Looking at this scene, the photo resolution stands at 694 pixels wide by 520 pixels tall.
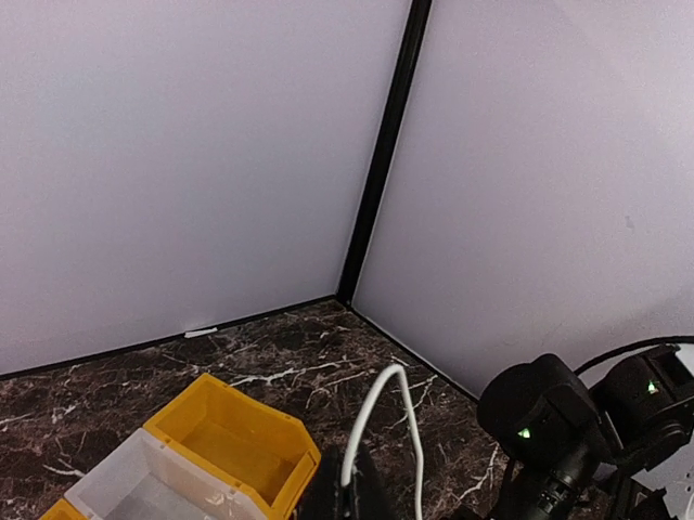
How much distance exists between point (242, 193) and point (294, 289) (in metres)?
0.273

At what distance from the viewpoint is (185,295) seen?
610 millimetres

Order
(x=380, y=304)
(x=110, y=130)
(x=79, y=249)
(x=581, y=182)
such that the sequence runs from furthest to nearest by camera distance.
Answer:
(x=380, y=304) > (x=581, y=182) > (x=79, y=249) > (x=110, y=130)

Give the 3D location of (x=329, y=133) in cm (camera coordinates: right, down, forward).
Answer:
(-1.6, -23.8, 66.6)

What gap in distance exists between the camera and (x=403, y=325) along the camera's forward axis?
817 mm

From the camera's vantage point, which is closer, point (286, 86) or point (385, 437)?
point (385, 437)

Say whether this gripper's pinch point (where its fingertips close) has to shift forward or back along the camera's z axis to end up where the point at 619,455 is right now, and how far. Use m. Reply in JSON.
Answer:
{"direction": "forward", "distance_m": 0.087}

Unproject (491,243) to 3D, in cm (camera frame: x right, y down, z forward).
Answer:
(28.0, -3.3, 63.8)

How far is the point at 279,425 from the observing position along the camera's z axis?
0.411 metres

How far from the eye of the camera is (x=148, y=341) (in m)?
0.587

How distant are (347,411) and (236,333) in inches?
9.76

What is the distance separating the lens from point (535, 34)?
498 millimetres

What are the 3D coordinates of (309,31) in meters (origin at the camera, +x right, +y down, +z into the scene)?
(-0.046, -0.376, 0.529)

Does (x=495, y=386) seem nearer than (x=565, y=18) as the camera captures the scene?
Yes

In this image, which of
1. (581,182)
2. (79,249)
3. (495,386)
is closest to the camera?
(495,386)

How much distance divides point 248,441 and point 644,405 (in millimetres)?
441

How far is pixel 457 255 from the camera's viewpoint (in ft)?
2.285

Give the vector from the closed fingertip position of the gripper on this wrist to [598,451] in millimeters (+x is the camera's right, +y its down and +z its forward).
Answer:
(183, 81, 104)

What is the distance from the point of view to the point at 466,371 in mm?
709

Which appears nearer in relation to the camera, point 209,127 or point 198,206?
point 209,127

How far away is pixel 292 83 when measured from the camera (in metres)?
0.559

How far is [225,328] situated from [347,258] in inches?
13.56

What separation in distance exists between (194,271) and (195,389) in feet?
0.805

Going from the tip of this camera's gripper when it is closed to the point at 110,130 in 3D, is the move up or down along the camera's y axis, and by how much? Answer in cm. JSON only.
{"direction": "up", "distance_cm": 22.5}

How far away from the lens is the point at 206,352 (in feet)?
1.910

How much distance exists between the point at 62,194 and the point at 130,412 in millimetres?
308

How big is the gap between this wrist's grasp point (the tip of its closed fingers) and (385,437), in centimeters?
46.6
